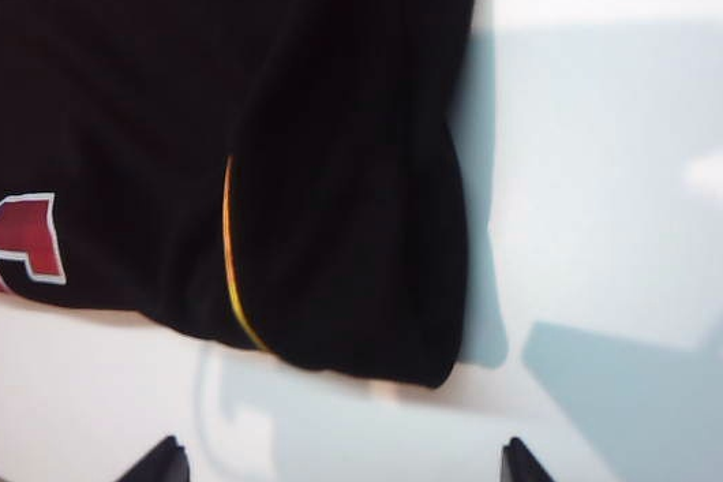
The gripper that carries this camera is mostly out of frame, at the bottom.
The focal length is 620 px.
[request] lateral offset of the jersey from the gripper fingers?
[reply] My estimate is 5.8 cm left.
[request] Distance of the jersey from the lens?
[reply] Close to 20.2 cm.
